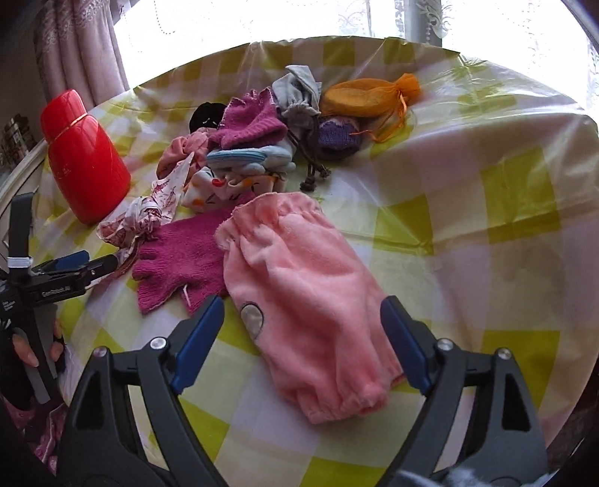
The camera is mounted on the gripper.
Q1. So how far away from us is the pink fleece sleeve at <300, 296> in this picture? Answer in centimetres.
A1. 12.3 cm

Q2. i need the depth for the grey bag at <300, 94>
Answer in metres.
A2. 0.266 m

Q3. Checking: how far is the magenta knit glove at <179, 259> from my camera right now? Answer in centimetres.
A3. 19.2 cm

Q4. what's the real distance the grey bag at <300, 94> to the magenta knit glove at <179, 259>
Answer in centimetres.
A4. 24.8 cm

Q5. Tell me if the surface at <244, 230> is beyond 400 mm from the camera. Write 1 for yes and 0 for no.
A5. 0

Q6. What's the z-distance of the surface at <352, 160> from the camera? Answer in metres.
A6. 0.268 m

